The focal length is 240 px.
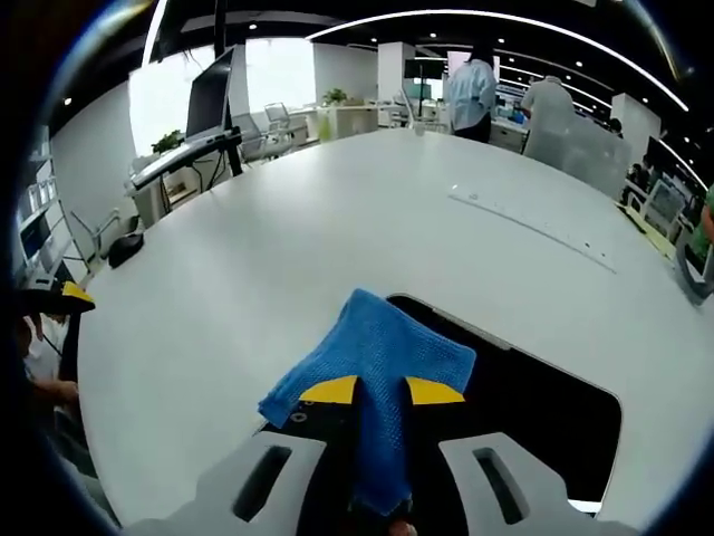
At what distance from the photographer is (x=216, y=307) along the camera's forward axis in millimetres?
185

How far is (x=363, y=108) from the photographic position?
10.904 ft

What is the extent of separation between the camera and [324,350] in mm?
132

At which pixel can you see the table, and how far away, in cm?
(280, 246), 24.9 cm

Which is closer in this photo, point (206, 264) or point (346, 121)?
point (206, 264)

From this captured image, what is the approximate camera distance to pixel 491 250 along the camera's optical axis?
0.24 meters

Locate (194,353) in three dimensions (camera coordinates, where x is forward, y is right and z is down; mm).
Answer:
(148, -144, 66)

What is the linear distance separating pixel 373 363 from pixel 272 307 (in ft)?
0.35

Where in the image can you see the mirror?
[536, 408]

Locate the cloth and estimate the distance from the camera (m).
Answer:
[374,374], 0.115 m

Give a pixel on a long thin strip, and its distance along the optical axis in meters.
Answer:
[531, 227], 0.276 meters

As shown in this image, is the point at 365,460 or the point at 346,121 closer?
the point at 365,460

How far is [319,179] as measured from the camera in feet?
1.32

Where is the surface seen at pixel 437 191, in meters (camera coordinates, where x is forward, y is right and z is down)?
(0.349, 0.112, -0.131)

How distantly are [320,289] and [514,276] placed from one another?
19.0 centimetres

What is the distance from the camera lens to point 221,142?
1.388ft

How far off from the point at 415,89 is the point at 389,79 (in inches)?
100.83

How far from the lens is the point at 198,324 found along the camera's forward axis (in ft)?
0.56

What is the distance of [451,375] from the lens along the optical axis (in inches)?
4.54

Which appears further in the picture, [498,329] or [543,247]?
[543,247]

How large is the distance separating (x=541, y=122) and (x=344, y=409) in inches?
43.65
